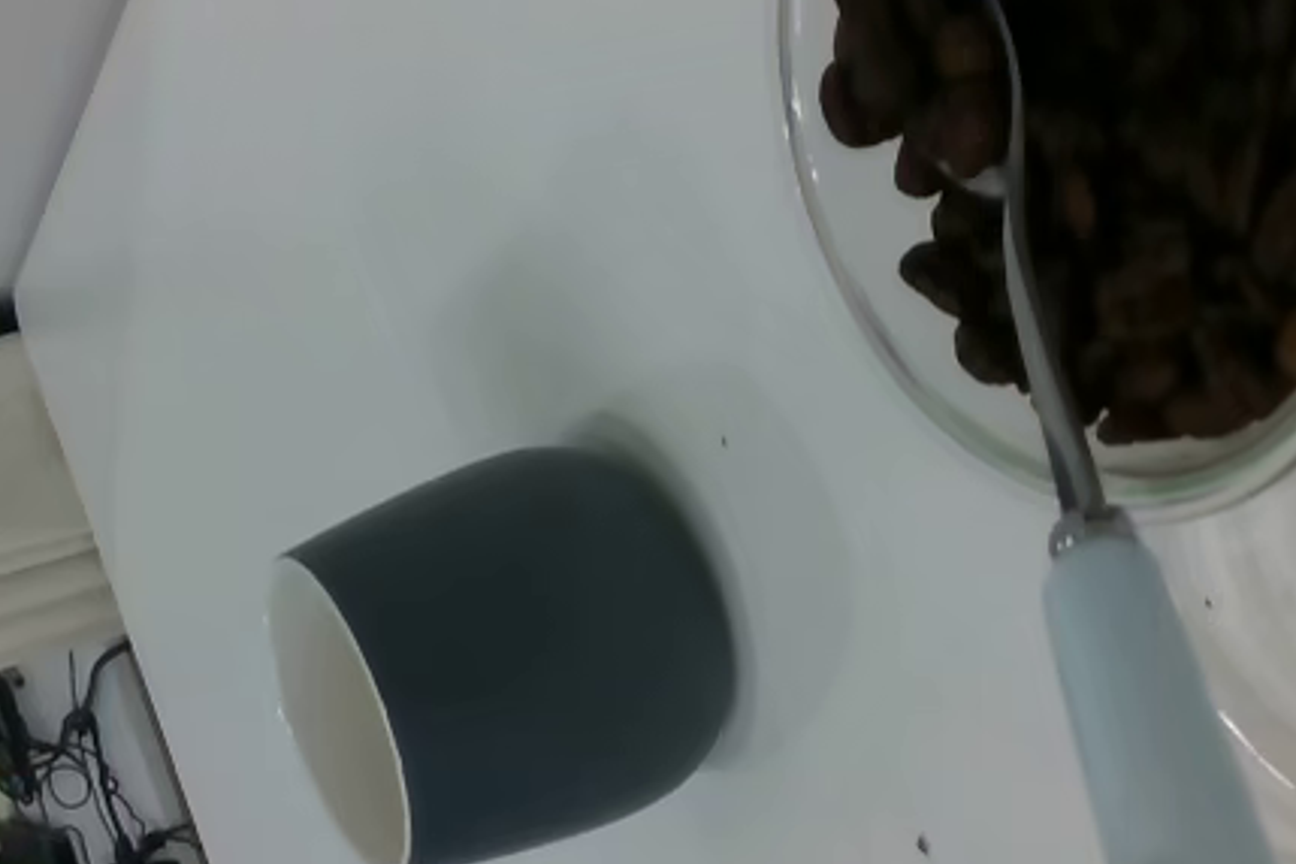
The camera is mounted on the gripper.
Question: Is the breadth of the grey cup at 533,648 smaller than 0.05 m? Reply YES or NO.
Answer: NO.

Question: Which one's nearer, the grey cup at 533,648 or the blue spoon at 1152,711?
Answer: The blue spoon.

